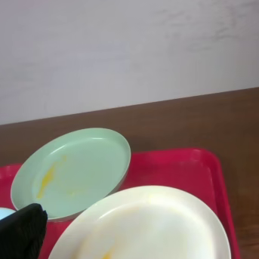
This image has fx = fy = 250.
The red tray at column 212, row 180 lies at roughly 33.4 centimetres from the camera.
Between pixel column 3, row 64 and the mint plate at column 72, row 170, the more distant from the lens is pixel column 3, row 64.
Of pixel column 164, row 180 and the white plate at column 147, row 226, nearest the camera position is the white plate at column 147, row 226.
In the depth comparison of pixel column 232, row 7 and pixel column 48, row 202, the closer one is pixel column 48, row 202.
Between pixel column 41, row 168 and pixel column 21, row 48, the one closer to the camera is pixel column 41, row 168.
Looking through the camera, pixel column 60, row 101 is about 67.1 centimetres away.
